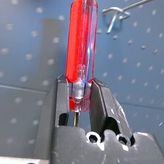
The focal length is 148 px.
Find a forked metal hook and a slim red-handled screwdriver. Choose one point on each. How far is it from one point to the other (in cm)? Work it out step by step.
Forked metal hook: at (116, 13), depth ≈ 18.5 cm
Slim red-handled screwdriver: at (82, 39), depth ≈ 11.3 cm
Gap across the image ≈ 7.2 cm
Depth gap = 18.5 − 11.3 = 7.2 cm
Straight-line distance = √(gap across the image² + depth gap²) = √(7.2² + 7.2²) = 10.2 cm
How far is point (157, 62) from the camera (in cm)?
21.6
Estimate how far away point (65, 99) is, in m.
0.086
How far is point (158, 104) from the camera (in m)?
0.230
